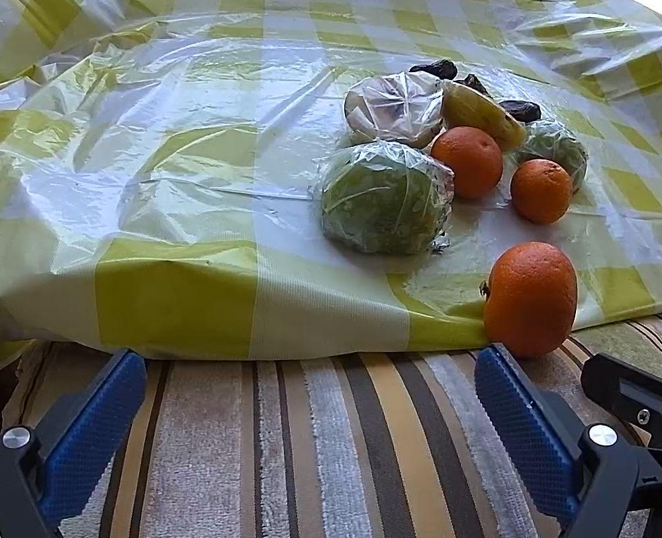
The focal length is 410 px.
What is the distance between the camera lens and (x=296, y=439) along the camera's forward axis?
0.121 metres

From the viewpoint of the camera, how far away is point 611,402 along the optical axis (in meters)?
0.123

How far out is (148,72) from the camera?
0.276 meters

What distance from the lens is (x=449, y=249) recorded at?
0.193 meters

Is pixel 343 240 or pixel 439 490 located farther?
pixel 343 240

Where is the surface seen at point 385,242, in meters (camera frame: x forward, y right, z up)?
(0.174, 0.023, 0.011)

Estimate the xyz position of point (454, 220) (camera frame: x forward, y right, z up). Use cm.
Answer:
(20.7, 6.5, 2.5)

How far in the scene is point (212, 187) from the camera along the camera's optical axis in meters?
0.189

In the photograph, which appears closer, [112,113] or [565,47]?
[112,113]

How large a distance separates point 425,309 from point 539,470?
95 millimetres

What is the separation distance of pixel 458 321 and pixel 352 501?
0.274 ft

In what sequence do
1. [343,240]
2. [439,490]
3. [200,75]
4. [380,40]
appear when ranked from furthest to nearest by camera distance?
[380,40], [200,75], [343,240], [439,490]

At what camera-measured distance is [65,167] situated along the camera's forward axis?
0.171 meters

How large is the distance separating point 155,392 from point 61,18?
37.8 cm

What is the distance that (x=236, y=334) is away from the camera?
0.454 ft

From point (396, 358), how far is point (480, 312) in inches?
1.83

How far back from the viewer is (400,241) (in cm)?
17.4

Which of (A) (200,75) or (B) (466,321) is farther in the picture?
(A) (200,75)

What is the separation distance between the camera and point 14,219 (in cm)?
12.8

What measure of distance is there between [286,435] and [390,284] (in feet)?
0.256

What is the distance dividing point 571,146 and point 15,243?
1.031 feet

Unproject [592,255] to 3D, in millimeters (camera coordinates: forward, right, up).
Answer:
(208, 156, 5)

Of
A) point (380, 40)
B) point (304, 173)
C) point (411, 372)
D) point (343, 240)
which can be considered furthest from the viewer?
point (380, 40)
